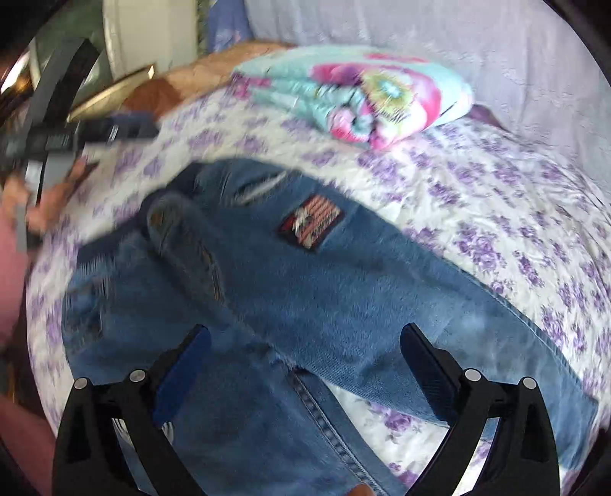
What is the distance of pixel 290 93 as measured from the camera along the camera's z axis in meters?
0.338

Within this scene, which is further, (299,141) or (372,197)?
(299,141)

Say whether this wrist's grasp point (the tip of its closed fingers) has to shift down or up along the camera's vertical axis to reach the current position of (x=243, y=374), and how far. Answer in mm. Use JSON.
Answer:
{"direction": "down", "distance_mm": 36}

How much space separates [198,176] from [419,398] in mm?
288

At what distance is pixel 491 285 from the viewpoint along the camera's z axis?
18.2cm

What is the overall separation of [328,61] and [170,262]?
351 millimetres

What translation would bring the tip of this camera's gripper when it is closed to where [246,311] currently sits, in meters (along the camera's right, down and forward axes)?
(-0.042, -0.002, 0.030)

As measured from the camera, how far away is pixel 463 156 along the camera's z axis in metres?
0.323

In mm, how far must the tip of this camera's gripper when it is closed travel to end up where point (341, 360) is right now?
40

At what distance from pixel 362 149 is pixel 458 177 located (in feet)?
0.506

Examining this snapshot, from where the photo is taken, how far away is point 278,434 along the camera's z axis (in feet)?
0.370

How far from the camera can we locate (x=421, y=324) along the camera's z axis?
0.163 meters

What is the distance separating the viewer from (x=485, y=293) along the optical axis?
0.178 m

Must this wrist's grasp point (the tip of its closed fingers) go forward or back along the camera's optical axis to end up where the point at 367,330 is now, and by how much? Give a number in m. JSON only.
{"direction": "forward", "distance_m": 0.025}

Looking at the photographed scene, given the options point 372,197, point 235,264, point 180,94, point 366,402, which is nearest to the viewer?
point 366,402

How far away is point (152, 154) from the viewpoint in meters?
0.295

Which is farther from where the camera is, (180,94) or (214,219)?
(180,94)

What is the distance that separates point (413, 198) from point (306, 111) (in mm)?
228

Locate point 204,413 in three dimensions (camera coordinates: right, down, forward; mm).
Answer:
(-65, 97, 118)

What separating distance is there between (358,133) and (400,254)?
0.200m

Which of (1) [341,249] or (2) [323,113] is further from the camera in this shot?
(2) [323,113]

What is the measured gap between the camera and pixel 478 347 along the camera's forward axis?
0.495 ft

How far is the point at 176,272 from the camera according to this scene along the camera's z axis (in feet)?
0.572

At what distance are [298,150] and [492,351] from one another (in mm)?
304

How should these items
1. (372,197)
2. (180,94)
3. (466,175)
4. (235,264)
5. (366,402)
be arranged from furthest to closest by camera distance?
(180,94)
(466,175)
(372,197)
(235,264)
(366,402)

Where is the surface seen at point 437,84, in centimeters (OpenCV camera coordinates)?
(24.1, -32.6, 29.1)

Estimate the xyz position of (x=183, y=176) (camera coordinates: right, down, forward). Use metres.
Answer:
(-0.147, -0.101, 0.242)
